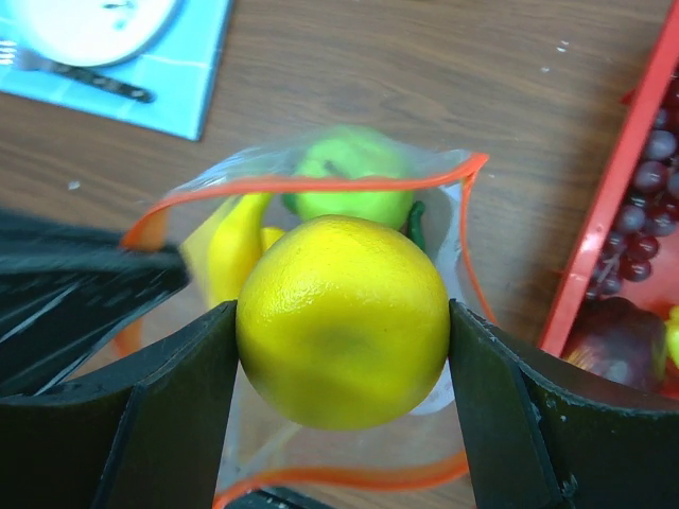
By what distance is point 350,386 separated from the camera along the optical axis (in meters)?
0.126

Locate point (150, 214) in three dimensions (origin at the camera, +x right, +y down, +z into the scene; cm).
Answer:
(-6.4, -1.5, 13.5)

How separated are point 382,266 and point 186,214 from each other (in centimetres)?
34.5

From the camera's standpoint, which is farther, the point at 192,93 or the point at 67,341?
the point at 192,93

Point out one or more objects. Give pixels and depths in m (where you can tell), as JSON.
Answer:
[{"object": "round yellow fruit", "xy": [340, 302], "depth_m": 0.119}, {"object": "orange zipper", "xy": [319, 181]}]

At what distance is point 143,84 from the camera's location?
422mm

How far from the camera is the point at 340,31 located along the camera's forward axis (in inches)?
15.06

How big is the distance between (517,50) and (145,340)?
0.446m

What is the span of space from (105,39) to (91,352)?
419 millimetres

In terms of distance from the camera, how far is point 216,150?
41.1 cm

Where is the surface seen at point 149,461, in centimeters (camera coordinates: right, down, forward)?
(-3.7, 3.8, 7.7)

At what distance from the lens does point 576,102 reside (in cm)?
34.3

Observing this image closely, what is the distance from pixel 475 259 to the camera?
0.362m

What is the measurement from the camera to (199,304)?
41.6cm

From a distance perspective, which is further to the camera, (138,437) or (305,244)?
(305,244)

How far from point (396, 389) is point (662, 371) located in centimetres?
25.5

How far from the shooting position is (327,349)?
12.2 cm

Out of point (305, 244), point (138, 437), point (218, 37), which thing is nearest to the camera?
point (138, 437)
